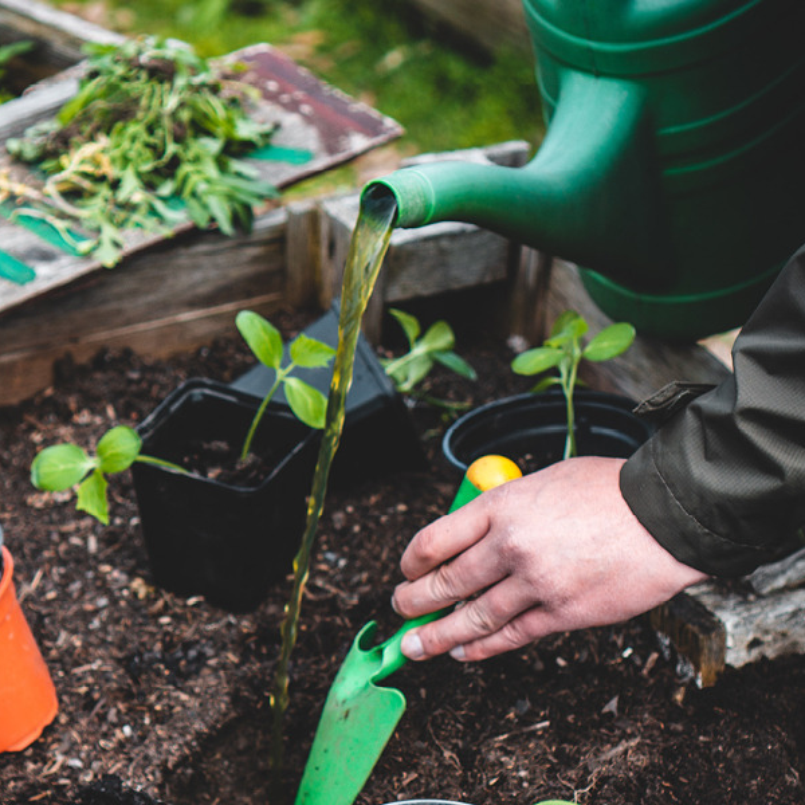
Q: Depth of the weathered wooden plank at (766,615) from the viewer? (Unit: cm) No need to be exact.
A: 64 centimetres
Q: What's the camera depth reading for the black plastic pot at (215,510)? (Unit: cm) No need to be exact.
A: 67 centimetres
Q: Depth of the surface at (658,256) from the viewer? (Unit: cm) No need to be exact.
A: 66 centimetres
